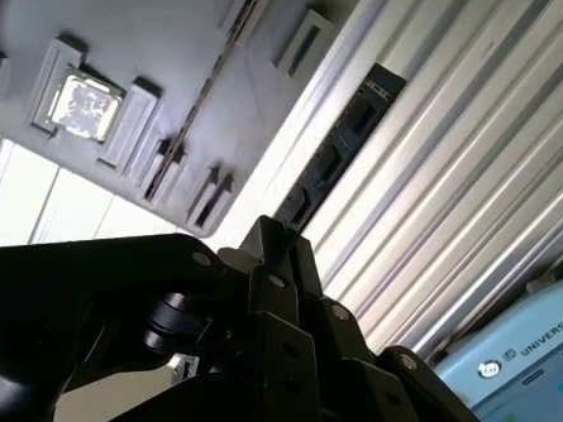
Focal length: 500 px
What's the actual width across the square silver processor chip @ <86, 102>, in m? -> approximately 0.033 m
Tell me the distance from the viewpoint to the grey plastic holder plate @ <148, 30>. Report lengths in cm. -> approximately 28.1 cm
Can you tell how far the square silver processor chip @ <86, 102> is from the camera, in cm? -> approximately 29.3 cm
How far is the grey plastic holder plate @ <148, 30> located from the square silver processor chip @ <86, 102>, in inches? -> approximately 2.2 in
